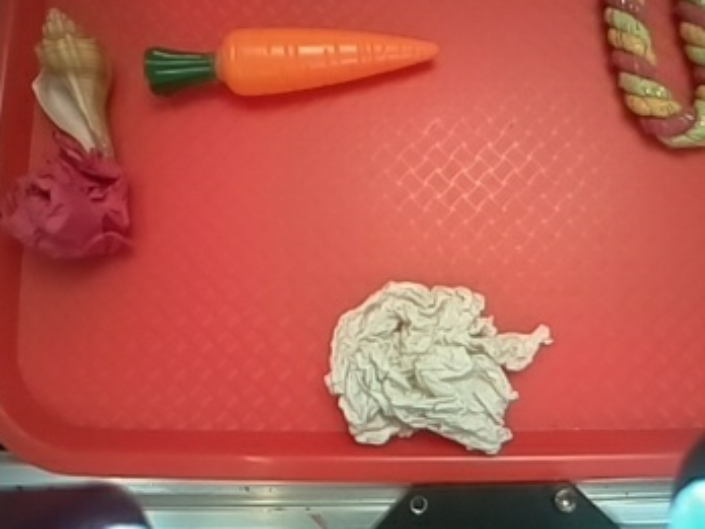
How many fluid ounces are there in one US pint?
16 fluid ounces
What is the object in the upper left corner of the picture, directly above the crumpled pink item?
A spiral seashell
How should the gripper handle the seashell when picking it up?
Grip it gently around its body, as the shell may chip or crack under excessive force.
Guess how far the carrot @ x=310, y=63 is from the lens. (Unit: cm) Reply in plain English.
It's 29.2cm away.
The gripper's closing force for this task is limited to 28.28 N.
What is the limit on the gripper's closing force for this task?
The gripper's closing force is limited to 28.28 N.
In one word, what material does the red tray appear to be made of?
Plastic
